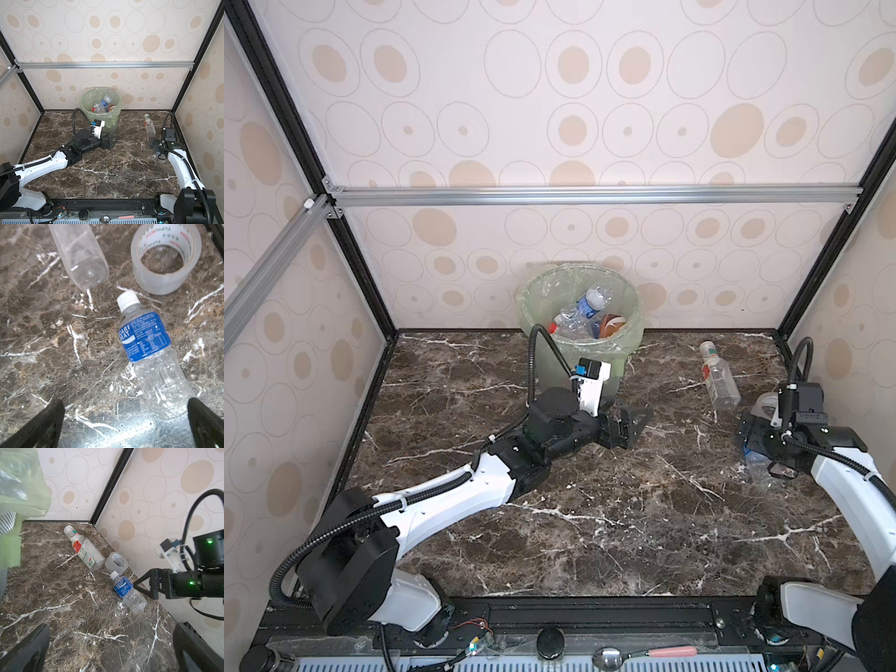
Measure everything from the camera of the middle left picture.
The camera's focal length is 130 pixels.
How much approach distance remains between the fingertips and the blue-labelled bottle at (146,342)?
I'd say 7.1 cm.
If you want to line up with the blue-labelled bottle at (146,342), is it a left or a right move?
The blue-labelled bottle at (146,342)? right.
